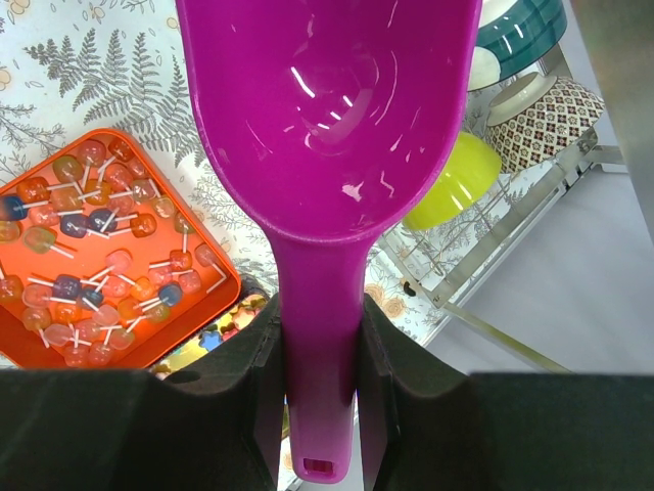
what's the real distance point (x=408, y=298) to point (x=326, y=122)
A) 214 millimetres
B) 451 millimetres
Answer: B)
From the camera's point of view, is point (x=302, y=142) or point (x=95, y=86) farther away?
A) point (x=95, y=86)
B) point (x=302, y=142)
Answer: A)
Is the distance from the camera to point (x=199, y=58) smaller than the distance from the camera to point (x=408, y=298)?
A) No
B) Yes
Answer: B)
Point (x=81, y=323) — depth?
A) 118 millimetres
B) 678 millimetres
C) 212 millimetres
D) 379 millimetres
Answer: D)
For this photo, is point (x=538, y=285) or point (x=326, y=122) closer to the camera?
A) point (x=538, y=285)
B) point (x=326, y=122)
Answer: B)
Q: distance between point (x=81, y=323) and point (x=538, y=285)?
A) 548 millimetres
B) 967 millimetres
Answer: A)
